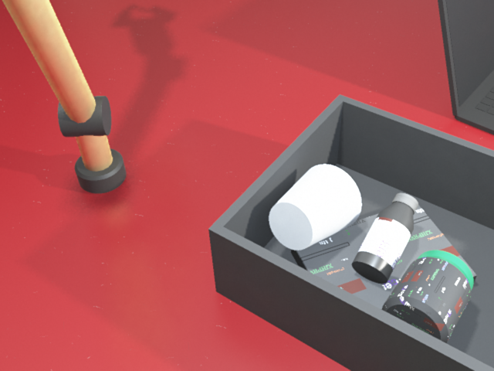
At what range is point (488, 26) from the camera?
99.2 centimetres

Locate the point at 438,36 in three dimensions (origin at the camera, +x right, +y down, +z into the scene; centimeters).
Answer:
(37.2, -28.9, 115.6)

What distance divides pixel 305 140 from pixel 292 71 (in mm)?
356

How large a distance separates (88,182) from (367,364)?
1.528 ft

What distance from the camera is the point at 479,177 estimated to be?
2.502 feet

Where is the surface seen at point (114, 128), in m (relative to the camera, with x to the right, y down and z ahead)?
(-0.220, -0.094, 0.988)

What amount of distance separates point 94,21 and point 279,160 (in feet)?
2.275

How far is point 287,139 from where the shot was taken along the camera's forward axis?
3.127 ft

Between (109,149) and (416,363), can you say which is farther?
(109,149)

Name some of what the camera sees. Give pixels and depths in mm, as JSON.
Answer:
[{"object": "bottle", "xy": [386, 239], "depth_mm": 695}, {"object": "cup", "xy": [316, 207], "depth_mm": 692}]

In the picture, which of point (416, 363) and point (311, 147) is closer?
point (416, 363)

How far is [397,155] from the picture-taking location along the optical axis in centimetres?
82.3

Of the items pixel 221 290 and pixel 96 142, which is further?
pixel 96 142

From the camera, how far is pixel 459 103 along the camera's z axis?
962mm

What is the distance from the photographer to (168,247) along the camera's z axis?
80.2cm

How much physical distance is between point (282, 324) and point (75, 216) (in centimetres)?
34.5

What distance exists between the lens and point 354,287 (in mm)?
715

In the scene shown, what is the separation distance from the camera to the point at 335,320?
622 mm
